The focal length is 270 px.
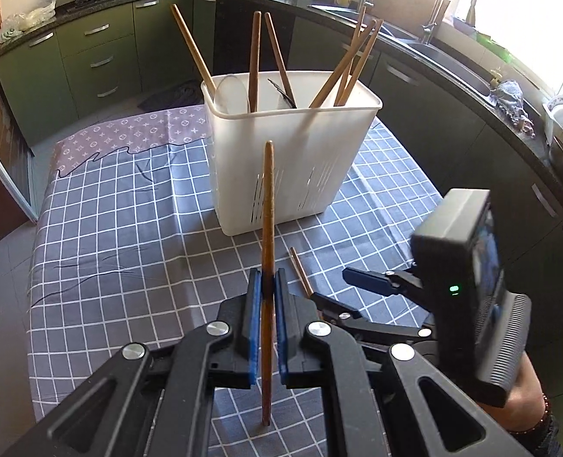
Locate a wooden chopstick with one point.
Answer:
(268, 205)

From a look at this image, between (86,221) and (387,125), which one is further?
(387,125)

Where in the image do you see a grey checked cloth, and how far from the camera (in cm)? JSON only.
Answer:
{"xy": [116, 231], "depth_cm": 26.2}

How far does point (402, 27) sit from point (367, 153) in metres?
1.067

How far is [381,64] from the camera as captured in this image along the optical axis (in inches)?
27.63

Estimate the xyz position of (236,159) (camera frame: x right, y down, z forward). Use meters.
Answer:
(-0.032, -0.050, 0.188)

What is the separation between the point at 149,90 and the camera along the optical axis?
1.470m

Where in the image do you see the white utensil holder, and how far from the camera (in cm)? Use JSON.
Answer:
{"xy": [290, 162], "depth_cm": 21.4}

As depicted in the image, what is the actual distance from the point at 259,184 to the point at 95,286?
200 mm

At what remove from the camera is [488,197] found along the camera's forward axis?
12.6 centimetres

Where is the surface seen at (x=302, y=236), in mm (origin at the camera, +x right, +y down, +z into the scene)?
(23, 9, 301)

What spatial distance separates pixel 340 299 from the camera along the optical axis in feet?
0.877

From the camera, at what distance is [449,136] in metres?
0.673

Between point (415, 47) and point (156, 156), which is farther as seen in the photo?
point (415, 47)

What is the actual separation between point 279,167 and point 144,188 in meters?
0.191

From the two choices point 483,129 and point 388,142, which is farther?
point 483,129

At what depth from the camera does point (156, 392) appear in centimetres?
6.3

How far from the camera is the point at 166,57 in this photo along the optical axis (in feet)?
4.449

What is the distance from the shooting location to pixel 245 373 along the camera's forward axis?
68 millimetres

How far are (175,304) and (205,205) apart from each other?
0.123 metres
